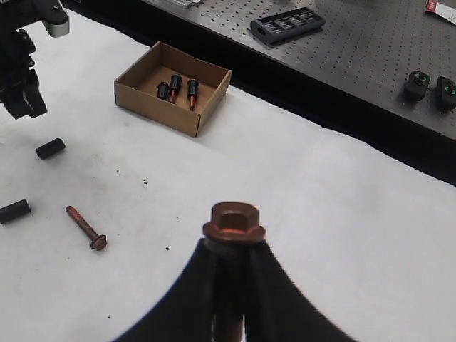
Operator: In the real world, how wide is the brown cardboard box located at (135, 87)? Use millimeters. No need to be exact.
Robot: 155
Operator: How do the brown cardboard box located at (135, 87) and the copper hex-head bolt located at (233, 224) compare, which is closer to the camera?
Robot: copper hex-head bolt
